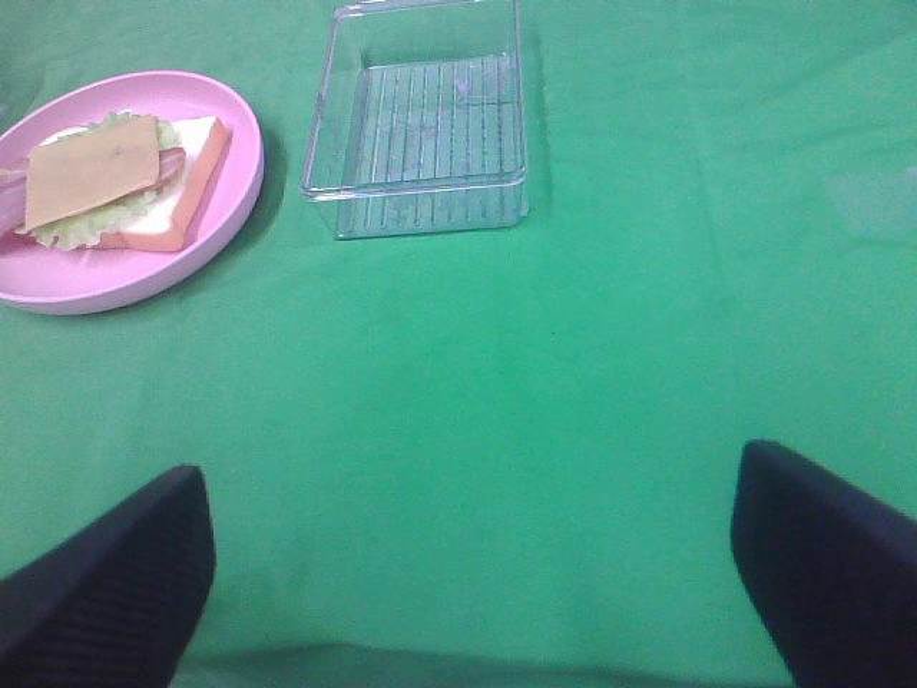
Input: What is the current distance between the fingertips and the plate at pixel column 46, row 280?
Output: 41.7 centimetres
